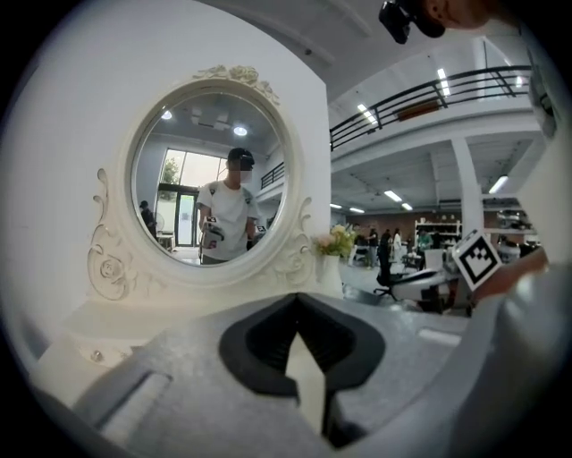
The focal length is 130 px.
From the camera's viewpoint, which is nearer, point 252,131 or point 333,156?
point 252,131

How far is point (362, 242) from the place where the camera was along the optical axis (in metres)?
5.43

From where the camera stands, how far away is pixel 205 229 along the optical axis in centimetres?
34.9

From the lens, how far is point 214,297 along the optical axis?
1.060ft

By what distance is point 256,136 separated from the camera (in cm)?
42.2

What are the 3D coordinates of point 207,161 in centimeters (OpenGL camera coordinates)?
(-25.7, 20.3, -35.5)

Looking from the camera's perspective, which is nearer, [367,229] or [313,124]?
[313,124]

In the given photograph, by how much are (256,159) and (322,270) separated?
0.49m

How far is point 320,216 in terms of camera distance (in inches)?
22.46

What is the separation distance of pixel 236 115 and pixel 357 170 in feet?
10.77

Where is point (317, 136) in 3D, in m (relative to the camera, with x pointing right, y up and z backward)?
(0.128, 0.434, -0.570)

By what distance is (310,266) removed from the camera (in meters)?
0.53

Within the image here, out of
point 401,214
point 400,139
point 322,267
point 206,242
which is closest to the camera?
point 206,242

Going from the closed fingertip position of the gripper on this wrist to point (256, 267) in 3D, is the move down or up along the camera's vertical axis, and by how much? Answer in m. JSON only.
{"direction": "down", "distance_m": 0.065}

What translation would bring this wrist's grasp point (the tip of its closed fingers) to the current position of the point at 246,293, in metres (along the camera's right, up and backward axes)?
(-0.144, -0.150, -0.266)

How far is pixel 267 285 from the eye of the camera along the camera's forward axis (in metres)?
0.42

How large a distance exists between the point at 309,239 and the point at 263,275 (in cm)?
22.5

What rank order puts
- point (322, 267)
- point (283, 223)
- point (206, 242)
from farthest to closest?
point (322, 267), point (283, 223), point (206, 242)

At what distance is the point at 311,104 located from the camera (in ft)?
1.81

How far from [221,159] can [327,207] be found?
46.8 centimetres

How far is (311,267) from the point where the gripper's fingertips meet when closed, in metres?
0.44

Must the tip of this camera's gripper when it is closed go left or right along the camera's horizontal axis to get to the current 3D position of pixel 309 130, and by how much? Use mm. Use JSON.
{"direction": "right", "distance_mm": 77}

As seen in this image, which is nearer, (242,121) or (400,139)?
(242,121)

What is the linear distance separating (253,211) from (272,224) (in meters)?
0.07

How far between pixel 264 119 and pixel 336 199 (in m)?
5.33

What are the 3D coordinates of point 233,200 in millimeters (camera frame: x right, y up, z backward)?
(-177, 82, -395)

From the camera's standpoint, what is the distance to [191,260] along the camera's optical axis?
0.32 metres
